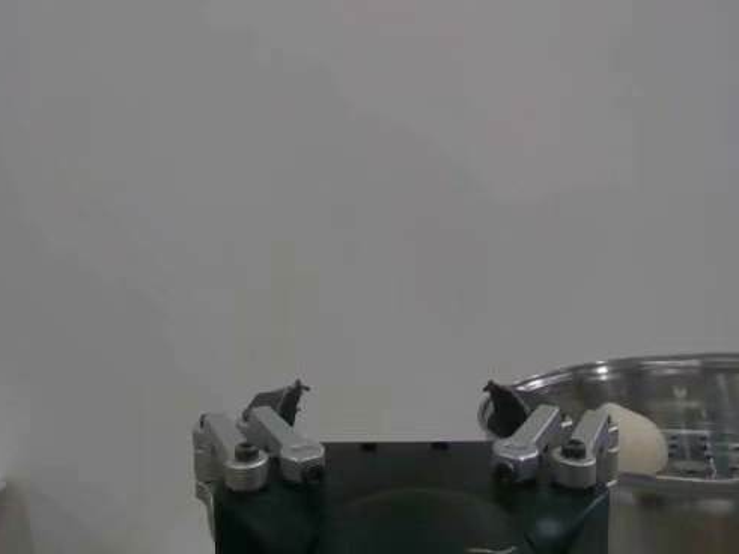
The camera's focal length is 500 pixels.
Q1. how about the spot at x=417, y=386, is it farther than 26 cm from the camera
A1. Yes

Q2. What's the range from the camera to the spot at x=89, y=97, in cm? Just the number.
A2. 61.1

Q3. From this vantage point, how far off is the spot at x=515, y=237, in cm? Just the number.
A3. 63.1

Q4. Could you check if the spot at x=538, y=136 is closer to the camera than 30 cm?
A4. No

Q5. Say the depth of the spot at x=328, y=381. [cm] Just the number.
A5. 65.0

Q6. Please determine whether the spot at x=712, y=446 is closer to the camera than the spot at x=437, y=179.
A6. Yes

